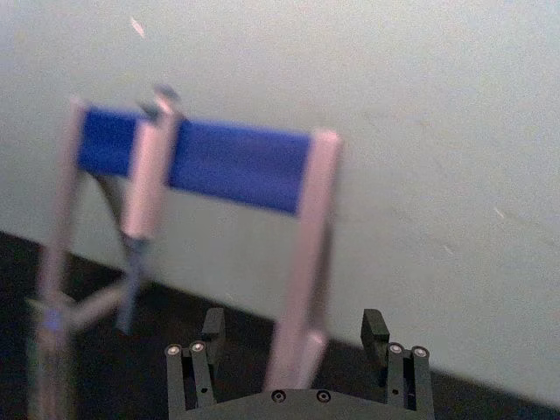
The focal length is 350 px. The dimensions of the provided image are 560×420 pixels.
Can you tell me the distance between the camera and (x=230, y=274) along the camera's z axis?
489mm

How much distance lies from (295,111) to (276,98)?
0.088 ft

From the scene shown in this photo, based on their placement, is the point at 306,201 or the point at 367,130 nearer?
the point at 306,201

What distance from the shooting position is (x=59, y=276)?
14.69 inches

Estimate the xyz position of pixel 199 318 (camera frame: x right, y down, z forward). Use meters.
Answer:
(-0.107, 0.146, 0.466)

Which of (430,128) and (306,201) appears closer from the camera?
(306,201)

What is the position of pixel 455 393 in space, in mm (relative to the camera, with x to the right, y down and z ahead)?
(200, 207, 385)

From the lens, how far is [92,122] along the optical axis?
14.14 inches

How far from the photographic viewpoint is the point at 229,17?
0.389m

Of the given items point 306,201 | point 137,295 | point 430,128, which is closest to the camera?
point 306,201

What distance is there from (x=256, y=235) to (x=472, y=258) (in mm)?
254

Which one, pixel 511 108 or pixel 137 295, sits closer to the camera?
pixel 511 108

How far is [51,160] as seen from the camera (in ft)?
1.834

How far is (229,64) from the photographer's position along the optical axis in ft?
1.328

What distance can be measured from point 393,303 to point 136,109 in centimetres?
42.2

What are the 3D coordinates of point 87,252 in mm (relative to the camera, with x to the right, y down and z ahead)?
(-323, 72, 582)

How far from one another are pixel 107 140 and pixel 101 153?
0.59 inches

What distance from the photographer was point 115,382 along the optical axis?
1.179ft

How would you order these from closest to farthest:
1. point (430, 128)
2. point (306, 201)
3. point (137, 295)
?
point (306, 201)
point (430, 128)
point (137, 295)

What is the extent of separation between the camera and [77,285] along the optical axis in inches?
20.10

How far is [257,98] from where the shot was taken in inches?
15.94

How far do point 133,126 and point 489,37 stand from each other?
1.140 ft

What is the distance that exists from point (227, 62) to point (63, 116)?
0.296 meters
